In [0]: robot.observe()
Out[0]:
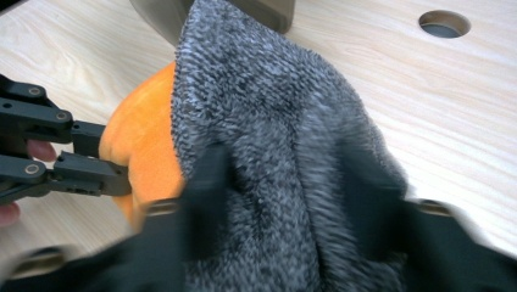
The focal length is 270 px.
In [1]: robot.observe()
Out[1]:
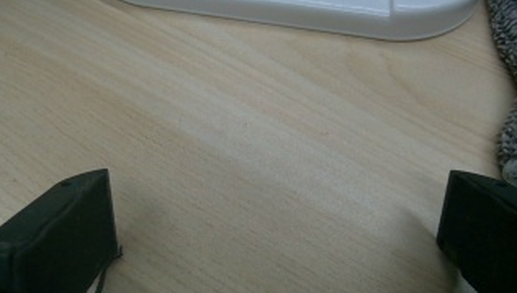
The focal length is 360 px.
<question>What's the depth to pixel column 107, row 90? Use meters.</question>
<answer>0.123</answer>
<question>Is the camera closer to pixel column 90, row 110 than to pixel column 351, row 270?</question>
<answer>No.</answer>
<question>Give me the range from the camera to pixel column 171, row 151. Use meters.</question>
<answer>0.112</answer>
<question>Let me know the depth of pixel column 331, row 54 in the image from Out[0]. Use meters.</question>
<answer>0.281</answer>
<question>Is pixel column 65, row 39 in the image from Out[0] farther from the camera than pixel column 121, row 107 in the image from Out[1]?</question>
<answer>Yes.</answer>
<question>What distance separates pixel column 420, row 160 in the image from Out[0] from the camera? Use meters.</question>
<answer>0.207</answer>
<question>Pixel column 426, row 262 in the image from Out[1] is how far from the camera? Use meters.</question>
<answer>0.099</answer>
